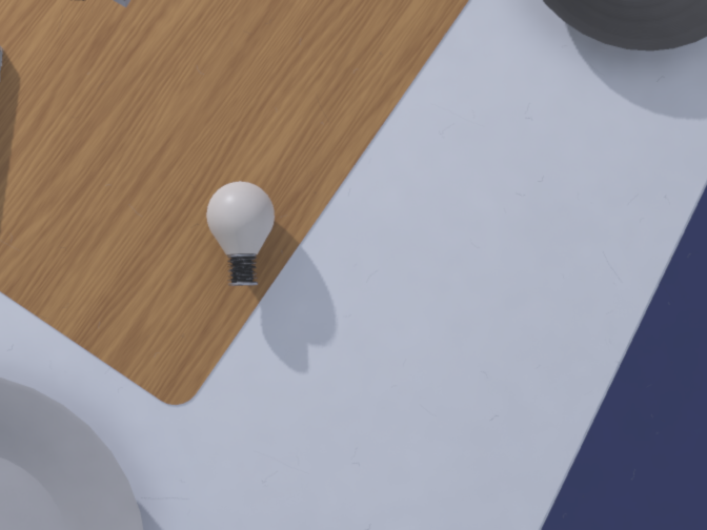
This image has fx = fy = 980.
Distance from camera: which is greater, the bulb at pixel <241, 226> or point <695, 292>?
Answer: point <695, 292>
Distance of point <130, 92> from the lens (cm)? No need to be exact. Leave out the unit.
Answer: 56
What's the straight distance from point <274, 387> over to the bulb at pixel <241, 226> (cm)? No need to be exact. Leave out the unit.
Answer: 10
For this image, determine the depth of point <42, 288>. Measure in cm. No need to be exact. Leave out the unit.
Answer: 55
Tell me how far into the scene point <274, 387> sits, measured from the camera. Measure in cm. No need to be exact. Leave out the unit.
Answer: 56
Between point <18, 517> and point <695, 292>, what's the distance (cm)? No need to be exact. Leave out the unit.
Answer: 99
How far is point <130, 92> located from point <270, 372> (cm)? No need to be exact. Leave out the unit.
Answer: 18
